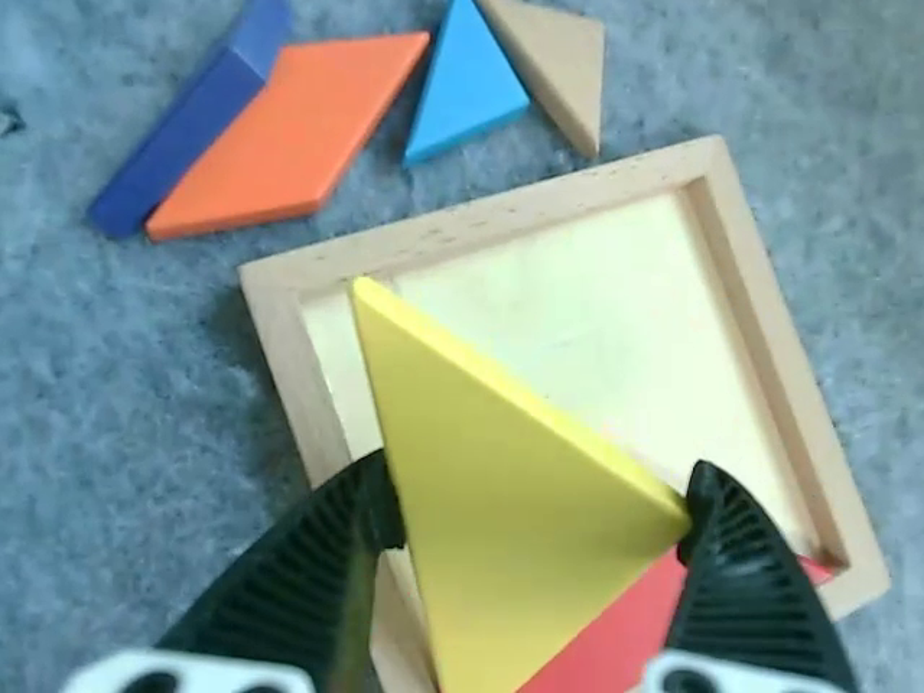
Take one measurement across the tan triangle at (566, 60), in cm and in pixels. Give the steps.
Real span ≈ 2.3 cm
Endpoints: (525, 85), (603, 39)
Span in the image = √((603 - 525)² + (85 - 39)²) = 91 px
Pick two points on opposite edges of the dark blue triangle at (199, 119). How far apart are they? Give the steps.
Real span ≈ 1.0 cm
Endpoints: (174, 100), (219, 135)
Span in the image = √((219 - 174)² + (135 - 100)²) = 57 px
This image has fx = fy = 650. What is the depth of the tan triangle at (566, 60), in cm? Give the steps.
Distance from the camera = focal length × real span / span in the image = 650 × 2.3 / 91 = 16.4 cm
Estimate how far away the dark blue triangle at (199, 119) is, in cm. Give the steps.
Distance from the camera = focal length × real span / span in the image = 650 × 1.0 / 57 = 11.4 cm
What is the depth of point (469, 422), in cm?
9.9
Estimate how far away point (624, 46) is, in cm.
17.4
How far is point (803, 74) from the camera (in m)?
0.190
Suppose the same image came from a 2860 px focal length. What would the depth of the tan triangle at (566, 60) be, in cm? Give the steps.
Distance from the camera = focal length × real span / span in the image = 2860 × 2.3 / 91 = 72.3 cm
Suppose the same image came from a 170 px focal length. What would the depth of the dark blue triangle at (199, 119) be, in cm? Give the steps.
Distance from the camera = focal length × real span / span in the image = 170 × 1.0 / 57 = 3.0 cm
